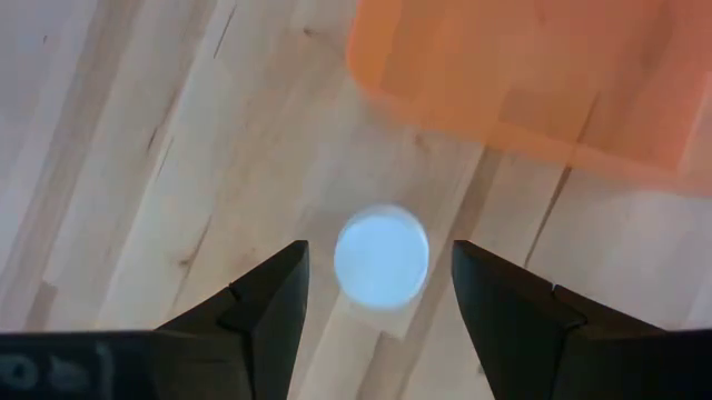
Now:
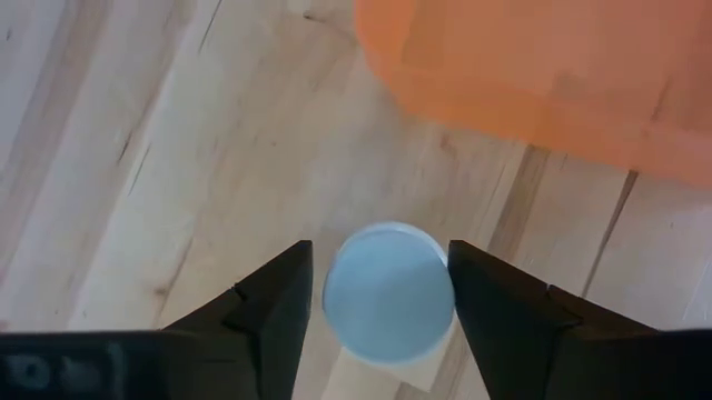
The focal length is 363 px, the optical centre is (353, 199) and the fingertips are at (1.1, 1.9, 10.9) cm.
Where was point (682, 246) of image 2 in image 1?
[603, 225]
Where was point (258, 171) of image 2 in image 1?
[266, 163]
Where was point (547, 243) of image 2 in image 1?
[499, 223]
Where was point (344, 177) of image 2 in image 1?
[337, 169]
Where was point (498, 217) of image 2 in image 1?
[461, 202]
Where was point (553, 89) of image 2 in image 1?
[503, 107]
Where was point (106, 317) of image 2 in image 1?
[139, 284]
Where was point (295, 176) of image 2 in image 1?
[297, 167]
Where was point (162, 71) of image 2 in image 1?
[182, 76]
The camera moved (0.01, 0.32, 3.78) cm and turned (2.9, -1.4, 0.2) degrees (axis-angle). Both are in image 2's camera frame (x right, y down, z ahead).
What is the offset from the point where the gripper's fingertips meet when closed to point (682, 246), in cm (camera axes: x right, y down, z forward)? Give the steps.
Same point in image 1: (603, 225)
Lens distortion: small
Without the rotation = (603, 225) rotated by (-2.9, 1.4, -0.2) degrees = (618, 243)
Disparity in x = 618 - 682 = -64 px
Pixels from centre = 618 - 353 = 265 px
Depth = (focal length × move right - pixels from centre × move ahead) / disparity = (363 × 0.01 - 265 × 3.78) / (-64) = (3.63 - 1001.7) / (-64) = -998.07 / (-64) = 15.6 cm
Right of the camera ≈ 14.4 cm
Down from the camera ≈ 2.0 cm
From the fingertips = (right, down, depth) - fingertips = (14.4, 2.0, 15.6) - (1.1, 1.9, 10.9) = (13.3, 0.1, 4.7) cm
Between the fingers? no
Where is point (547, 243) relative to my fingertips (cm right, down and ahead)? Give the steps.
Same point in image 1: (499, 223)
Lens distortion: small
Without the rotation = (499, 223) rotated by (-2.9, 1.4, -0.2) degrees = (510, 241)
Disparity in x = 510 - 547 = -37 px
Pixels from centre = 510 - 353 = 157 px
Depth = (focal length × move right - pixels from centre × move ahead) / disparity = (363 × 0.01 - 157 × 3.78) / (-37) = (3.63 - 593.46) / (-37) = -589.83 / (-37) = 15.9 cm
Right of the camera = (x - centre x) × depth / focal length = (547 - 353) × 15.9 / 363 = 8.5 cm
Down from the camera = (y - centre y) × depth / focal length = (243 - 199) × 15.9 / 363 = 1.9 cm
From the fingertips = (right, down, depth) - fingertips = (8.5, 1.9, 15.9) - (1.1, 1.9, 10.9) = (7.4, 0.0, 5.0) cm
Between the fingers? no
